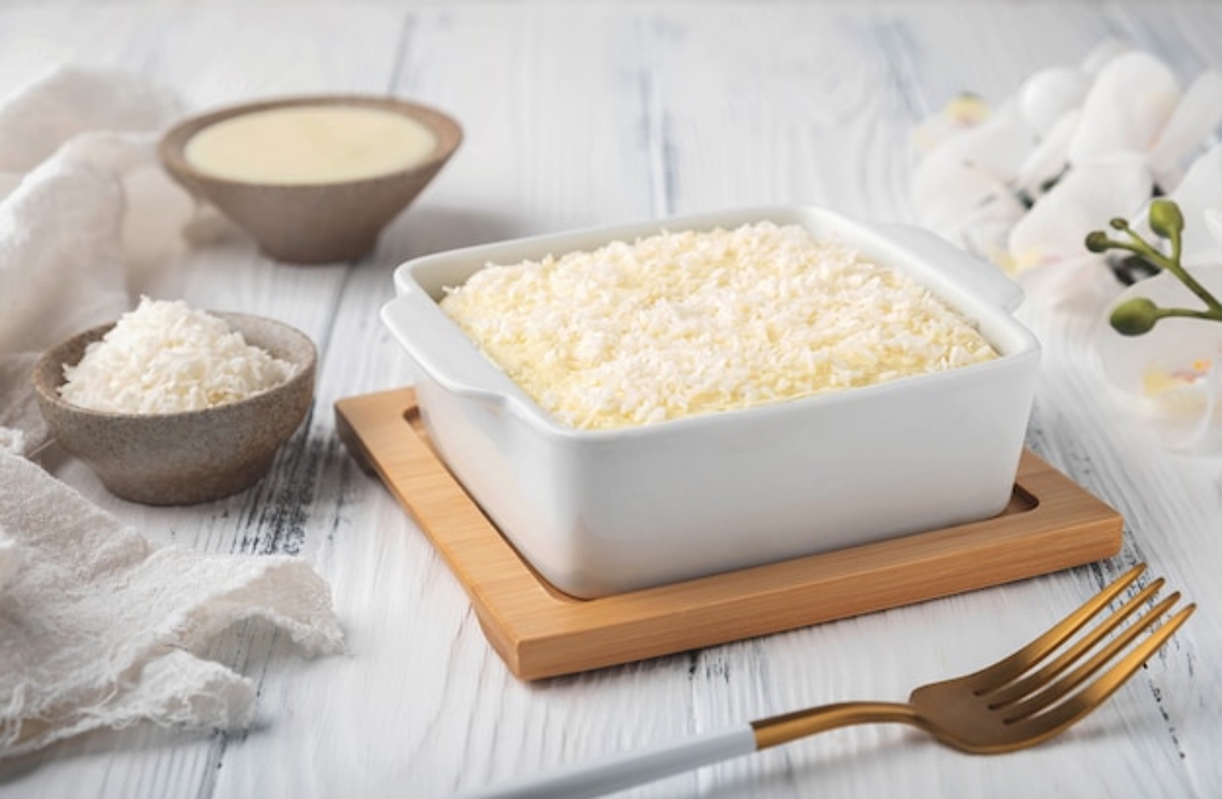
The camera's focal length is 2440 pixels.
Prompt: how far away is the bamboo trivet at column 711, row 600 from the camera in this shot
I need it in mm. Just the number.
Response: 616

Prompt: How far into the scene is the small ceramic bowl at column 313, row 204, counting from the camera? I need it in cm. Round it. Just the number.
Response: 85

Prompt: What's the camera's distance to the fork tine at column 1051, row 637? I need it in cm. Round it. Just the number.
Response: 61

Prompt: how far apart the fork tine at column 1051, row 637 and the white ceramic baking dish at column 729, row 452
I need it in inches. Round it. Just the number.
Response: 4

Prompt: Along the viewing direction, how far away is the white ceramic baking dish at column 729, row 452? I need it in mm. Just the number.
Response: 609

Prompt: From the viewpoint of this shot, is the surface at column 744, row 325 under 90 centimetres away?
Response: yes

